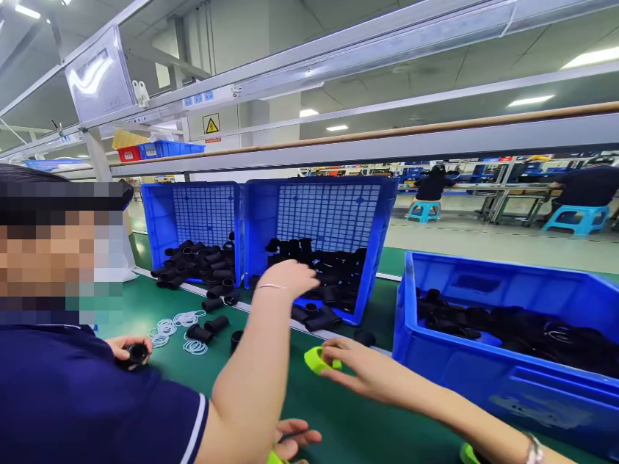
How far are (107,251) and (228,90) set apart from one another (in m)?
0.769

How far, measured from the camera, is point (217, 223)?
33.32 inches

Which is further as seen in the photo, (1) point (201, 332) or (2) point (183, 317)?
(2) point (183, 317)

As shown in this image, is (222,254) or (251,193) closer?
(251,193)

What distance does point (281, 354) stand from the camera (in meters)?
0.298

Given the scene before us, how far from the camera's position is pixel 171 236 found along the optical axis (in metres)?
0.837

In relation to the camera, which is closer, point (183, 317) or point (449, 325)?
point (183, 317)

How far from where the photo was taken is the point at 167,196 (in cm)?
78.1

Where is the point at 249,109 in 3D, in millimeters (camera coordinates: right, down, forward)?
(-499, -1374, 1934)

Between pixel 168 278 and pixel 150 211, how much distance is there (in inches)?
12.69

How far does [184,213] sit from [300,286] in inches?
27.63

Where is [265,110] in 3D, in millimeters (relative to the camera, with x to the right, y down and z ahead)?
(-364, -1328, 1925)

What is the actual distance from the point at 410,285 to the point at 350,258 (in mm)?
185

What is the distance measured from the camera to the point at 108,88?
1.600 ft

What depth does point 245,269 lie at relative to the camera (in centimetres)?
73.3

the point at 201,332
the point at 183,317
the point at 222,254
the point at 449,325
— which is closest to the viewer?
the point at 201,332

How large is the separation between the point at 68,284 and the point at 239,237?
492mm

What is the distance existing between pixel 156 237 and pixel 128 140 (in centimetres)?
45.4

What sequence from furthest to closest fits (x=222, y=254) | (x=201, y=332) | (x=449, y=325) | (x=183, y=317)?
(x=222, y=254) → (x=449, y=325) → (x=183, y=317) → (x=201, y=332)

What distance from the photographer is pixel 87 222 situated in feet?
0.870

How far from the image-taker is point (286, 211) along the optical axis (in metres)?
0.806

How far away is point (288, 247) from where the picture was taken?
31.40 inches

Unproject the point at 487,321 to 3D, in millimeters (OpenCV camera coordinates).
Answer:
(411, 293, 744)
